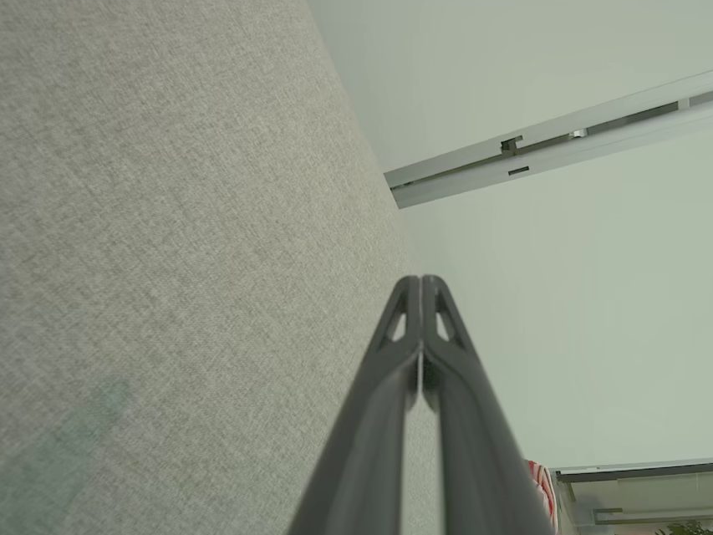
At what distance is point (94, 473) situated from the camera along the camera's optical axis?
13.6 cm

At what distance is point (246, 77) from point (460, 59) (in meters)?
0.453

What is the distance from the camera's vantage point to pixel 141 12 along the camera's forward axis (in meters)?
0.185

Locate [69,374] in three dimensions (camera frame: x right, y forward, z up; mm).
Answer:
(-89, 136, -34)

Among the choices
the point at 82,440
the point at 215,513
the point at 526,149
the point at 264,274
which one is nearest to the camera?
the point at 82,440

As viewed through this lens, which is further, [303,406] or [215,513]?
[303,406]

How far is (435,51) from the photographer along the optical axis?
0.587 m

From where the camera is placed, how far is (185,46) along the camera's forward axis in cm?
20.3

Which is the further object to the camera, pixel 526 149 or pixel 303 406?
pixel 526 149

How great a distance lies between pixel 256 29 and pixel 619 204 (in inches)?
25.17

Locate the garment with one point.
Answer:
(542, 486)

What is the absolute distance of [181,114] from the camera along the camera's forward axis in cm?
19.3

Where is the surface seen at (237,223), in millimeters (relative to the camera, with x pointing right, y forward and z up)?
(-57, 207, 22)

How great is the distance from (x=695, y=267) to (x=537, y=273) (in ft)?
0.883

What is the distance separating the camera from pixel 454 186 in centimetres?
70.3

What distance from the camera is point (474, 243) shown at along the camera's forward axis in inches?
29.59

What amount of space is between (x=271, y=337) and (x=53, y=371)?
92mm

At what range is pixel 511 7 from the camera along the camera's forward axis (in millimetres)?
528
